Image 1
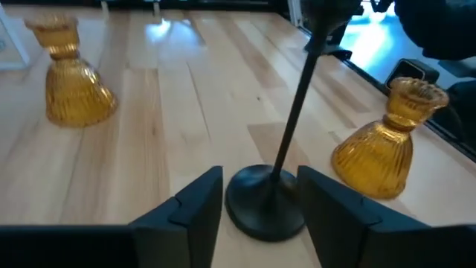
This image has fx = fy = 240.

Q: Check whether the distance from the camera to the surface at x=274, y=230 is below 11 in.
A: Yes.
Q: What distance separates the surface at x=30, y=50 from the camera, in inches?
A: 14 in.
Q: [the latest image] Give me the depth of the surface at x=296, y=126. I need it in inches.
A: 11 in.
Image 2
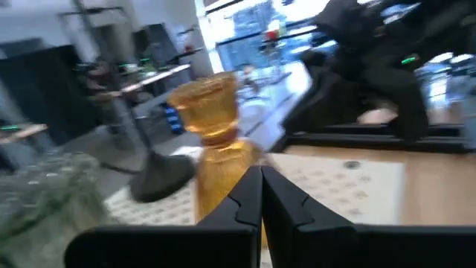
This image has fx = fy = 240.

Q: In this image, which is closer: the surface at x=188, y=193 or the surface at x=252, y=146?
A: The surface at x=252, y=146.
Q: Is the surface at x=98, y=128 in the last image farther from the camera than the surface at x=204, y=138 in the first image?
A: Yes.
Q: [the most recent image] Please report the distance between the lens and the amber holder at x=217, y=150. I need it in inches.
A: 6 in.
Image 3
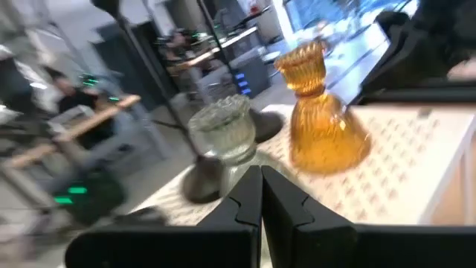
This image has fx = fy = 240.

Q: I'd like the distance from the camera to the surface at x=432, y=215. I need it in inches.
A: 5 in.
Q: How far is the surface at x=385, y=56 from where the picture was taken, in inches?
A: 11 in.
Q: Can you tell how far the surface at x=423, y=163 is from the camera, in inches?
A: 7 in.
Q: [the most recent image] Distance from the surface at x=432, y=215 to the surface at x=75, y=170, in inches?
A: 107 in.
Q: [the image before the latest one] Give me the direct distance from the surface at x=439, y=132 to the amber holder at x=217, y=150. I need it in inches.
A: 18 in.
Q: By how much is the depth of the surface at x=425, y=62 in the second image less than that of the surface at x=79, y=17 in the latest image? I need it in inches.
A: 142 in.
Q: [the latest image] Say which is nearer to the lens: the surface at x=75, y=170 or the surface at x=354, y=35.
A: The surface at x=75, y=170.
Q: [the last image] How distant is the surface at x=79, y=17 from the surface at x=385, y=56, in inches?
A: 191 in.
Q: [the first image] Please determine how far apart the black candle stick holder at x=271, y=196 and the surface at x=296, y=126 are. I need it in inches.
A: 5 in.
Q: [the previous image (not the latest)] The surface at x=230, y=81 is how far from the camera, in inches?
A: 5 in.
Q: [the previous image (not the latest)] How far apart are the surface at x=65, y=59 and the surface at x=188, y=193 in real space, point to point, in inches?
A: 182 in.
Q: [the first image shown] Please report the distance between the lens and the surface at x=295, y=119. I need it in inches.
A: 6 in.
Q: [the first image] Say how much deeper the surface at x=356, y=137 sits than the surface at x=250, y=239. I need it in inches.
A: 2 in.
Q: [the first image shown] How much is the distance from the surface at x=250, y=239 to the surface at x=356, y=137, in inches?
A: 6 in.
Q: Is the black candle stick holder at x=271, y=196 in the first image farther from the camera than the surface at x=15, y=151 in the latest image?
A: No.
